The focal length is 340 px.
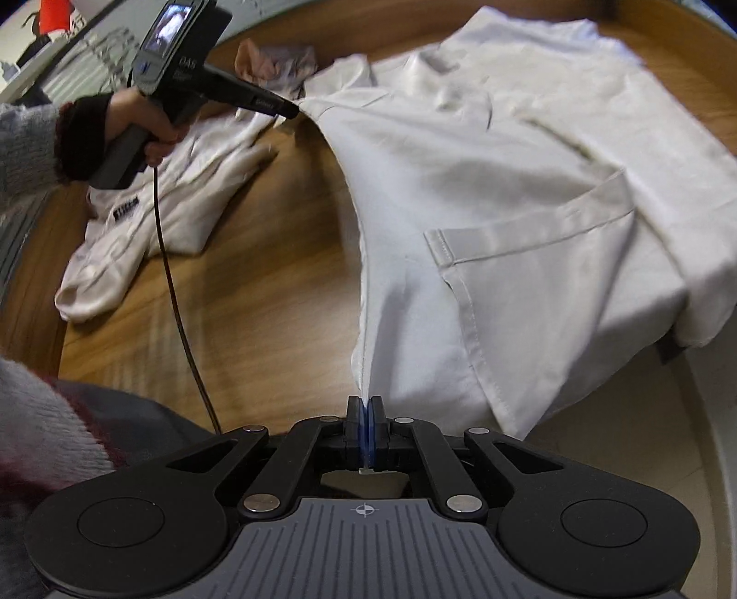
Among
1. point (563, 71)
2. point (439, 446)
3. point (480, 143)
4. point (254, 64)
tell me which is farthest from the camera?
point (254, 64)

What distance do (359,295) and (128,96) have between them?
27.0 cm

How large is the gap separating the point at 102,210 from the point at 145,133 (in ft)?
1.285

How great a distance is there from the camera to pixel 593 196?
21.7 cm

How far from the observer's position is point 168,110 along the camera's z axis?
222mm

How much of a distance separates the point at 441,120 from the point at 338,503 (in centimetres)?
34.7

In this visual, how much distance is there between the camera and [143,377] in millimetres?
303

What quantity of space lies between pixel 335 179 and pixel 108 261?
1.120 ft

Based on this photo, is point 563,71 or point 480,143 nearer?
point 480,143

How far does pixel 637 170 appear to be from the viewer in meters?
0.227

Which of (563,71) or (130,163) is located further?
(563,71)

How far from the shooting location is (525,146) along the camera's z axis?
0.827ft

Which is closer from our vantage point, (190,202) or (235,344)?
(235,344)

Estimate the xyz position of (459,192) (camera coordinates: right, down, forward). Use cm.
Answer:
(7.5, -10.3, 25.4)

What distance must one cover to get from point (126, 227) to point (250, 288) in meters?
0.329

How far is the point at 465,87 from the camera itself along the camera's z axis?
341 mm

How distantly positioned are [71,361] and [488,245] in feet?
1.804

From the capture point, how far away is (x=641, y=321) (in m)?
0.193

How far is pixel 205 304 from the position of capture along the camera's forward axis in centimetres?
31.3

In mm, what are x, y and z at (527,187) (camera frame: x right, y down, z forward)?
(131, -109, 240)

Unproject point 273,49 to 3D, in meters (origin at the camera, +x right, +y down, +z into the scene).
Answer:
(-0.160, -0.480, 0.447)

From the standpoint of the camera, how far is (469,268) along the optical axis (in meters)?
0.225

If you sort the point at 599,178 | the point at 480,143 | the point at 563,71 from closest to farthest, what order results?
the point at 599,178 → the point at 480,143 → the point at 563,71
